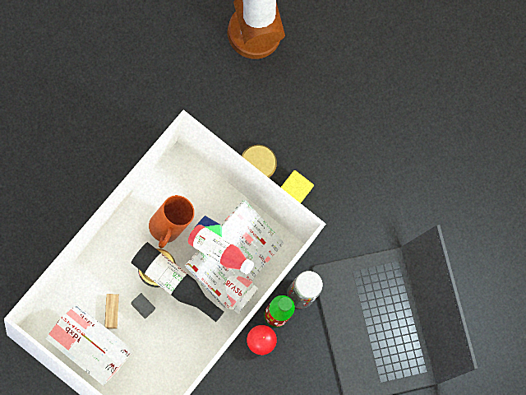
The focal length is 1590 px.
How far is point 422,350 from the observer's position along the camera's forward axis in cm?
363.8

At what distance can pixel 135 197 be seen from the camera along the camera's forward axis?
3.647 meters

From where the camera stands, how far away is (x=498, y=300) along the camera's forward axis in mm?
3701

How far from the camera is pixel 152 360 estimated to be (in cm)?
356.4

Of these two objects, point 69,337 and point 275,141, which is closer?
point 69,337

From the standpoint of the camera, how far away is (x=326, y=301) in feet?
11.930

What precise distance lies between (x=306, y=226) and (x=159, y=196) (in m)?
0.361

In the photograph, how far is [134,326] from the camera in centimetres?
357.6

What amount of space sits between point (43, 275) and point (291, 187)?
63.7cm

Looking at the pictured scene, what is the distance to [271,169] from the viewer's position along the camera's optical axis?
3.670m

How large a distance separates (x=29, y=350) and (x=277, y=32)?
2.992 feet

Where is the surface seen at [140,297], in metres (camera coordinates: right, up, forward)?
(-0.274, -0.224, 3.561)

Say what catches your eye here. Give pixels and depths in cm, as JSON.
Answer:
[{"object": "laptop", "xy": [395, 318], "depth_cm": 364.6}, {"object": "book", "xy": [249, 242], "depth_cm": 357.1}]

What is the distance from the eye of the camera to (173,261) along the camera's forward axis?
3.588 m

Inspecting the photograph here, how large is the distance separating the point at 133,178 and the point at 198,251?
0.707 ft

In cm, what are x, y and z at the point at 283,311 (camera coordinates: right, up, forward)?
(4.4, -25.0, 348.5)
